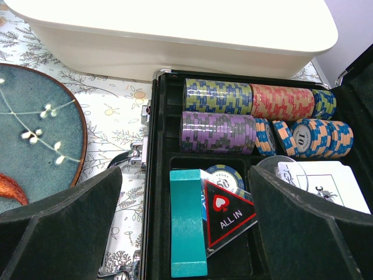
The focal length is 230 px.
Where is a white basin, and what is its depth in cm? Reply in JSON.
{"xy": [175, 35], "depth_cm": 20.7}
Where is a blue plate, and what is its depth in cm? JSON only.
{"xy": [35, 134], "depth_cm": 21.3}
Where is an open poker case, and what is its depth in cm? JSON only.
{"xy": [152, 193], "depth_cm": 17.1}
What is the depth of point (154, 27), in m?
0.21
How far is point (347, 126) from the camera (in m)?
0.22
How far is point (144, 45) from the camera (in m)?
0.22
